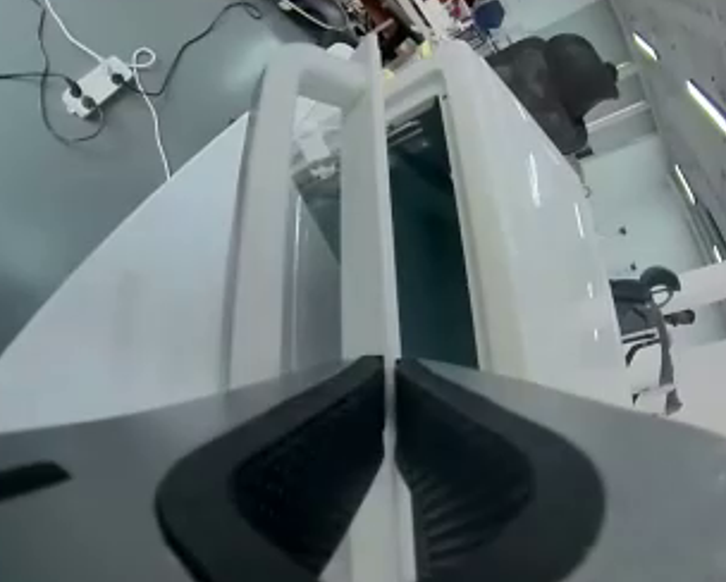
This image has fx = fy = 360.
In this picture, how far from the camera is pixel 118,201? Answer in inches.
About 32.7 in from the camera.
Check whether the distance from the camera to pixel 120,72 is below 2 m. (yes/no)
Yes.
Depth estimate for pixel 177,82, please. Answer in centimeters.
95.7 cm, roughly.
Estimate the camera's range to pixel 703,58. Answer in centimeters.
Its depth is about 246.0 cm.
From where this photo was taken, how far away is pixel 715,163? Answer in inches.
Somewhere near 141.4 in.
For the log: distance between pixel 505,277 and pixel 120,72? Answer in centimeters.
I'd say 116.2 cm.
